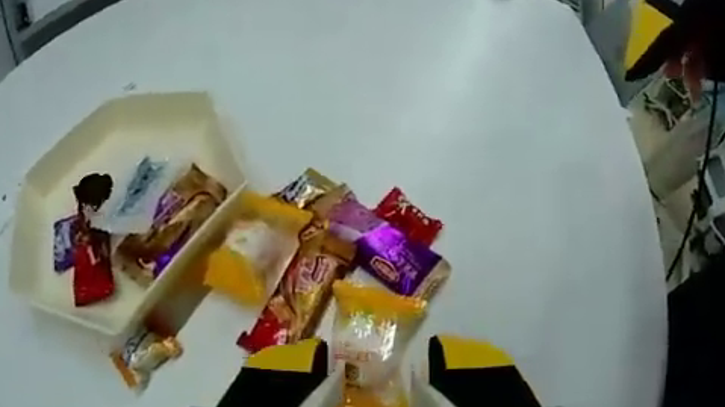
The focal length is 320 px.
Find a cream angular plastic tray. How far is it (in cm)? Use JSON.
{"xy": [155, 124], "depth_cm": 22.8}
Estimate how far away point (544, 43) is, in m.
0.551
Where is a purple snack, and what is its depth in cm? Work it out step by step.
Pixel: (397, 260)
Opposite edges: (359, 238), (438, 286)
Size in pixels = √((438 − 359)² + (286 − 238)²) = 92 px
Physical size ≈ 5.4 cm
Distance from the camera = focal length × physical size ÷ size in pixels = 320 × 5.4 ÷ 92 = 18.8 cm
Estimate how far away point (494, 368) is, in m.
0.078
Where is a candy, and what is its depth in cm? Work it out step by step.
Pixel: (394, 208)
Opposite edges: (383, 198), (434, 238)
Size in pixels = √((434 − 383)² + (238 − 198)²) = 65 px
Physical size ≈ 4.3 cm
Distance from the camera = focal length × physical size ÷ size in pixels = 320 × 4.3 ÷ 65 = 21.2 cm
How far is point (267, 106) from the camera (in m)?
0.271
